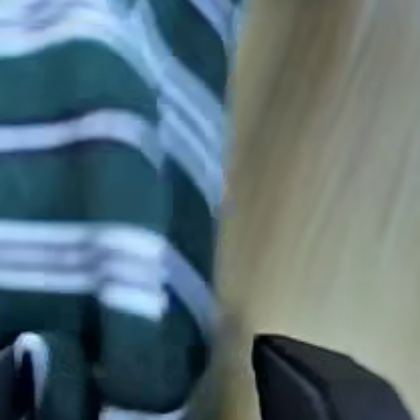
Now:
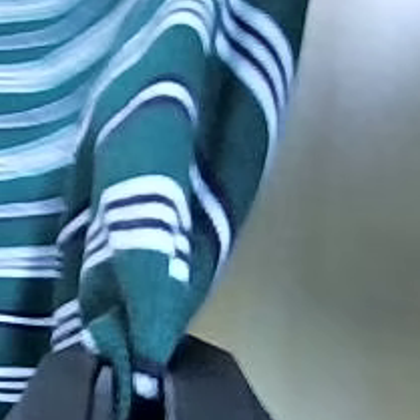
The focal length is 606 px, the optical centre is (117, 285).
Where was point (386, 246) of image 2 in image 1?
out of view
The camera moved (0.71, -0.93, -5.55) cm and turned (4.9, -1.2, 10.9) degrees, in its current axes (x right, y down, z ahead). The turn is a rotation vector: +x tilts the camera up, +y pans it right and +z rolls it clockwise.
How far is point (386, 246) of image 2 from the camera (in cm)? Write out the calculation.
In image 1: out of view, so can't triangulate
Depth by eye ≈ 17.0 cm
